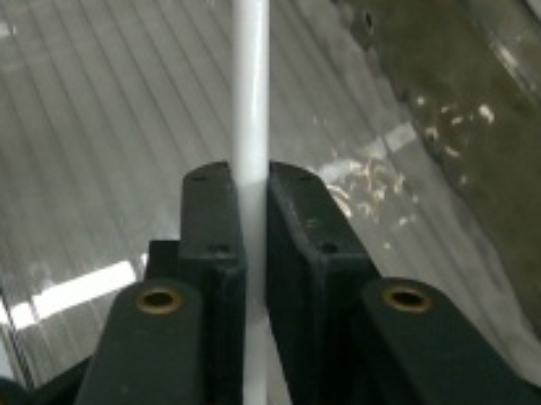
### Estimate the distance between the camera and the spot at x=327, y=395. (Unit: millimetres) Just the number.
70

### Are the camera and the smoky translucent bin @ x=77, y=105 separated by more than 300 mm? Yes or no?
No.

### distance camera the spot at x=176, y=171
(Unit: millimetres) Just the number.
213

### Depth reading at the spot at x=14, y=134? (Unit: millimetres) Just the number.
202

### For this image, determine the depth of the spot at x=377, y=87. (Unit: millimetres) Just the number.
232

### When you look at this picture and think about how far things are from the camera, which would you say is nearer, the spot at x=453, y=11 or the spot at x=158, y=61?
spot at x=453, y=11

